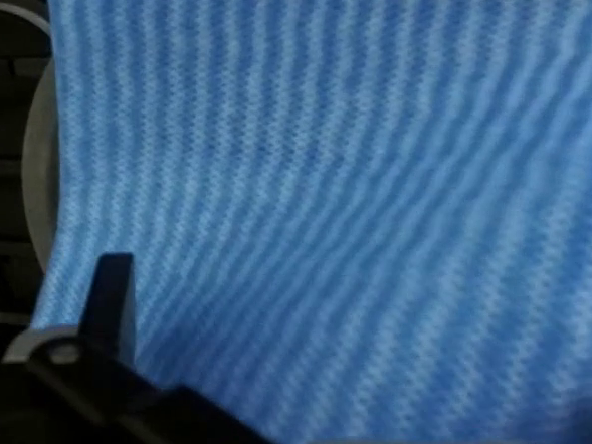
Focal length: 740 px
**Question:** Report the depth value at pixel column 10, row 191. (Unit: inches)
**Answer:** ~14.2 inches

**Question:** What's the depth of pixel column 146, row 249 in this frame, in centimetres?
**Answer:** ~17.7 centimetres

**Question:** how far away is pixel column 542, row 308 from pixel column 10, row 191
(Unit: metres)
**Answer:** ~0.283 metres

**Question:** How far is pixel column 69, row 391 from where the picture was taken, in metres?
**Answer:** ~0.103 metres

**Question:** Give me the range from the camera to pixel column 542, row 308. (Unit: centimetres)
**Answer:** ~16.0 centimetres

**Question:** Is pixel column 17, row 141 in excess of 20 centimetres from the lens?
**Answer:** yep

